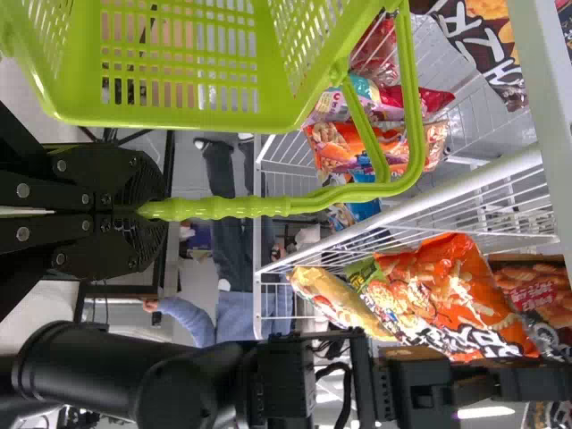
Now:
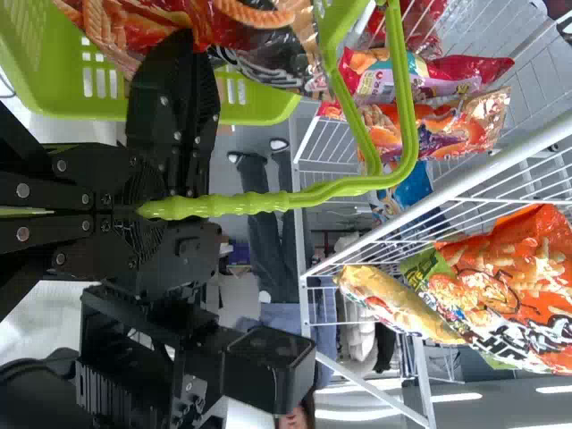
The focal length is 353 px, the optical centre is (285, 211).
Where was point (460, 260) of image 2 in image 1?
[393, 271]
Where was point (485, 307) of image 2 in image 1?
[413, 312]
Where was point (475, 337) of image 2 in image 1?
[404, 336]
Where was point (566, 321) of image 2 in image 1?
[470, 329]
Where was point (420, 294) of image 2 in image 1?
[361, 296]
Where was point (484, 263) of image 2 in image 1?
[411, 276]
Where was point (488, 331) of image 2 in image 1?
[414, 332]
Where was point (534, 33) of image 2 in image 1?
[472, 74]
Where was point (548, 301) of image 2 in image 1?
[457, 312]
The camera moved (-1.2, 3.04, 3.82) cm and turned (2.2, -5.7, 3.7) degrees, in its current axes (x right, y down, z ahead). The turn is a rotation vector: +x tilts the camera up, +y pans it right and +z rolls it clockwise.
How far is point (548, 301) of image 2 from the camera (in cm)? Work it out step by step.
In image 1: (457, 312)
Lens distortion: small
Corrected for the turn = (457, 312) rotated by (-2.2, 5.7, -3.7) degrees = (512, 320)
Disparity in x = 512 - 548 = -36 px
Pixels from centre = 512 - 285 = 227 px
Depth = (focal length × move right - pixels from centre × move ahead) / disparity = (353 × (-1.2) - 227 × 3.82) / (-36) = (-423.6 - 867.14) / (-36) = -1290.74 / (-36) = 35.9 cm
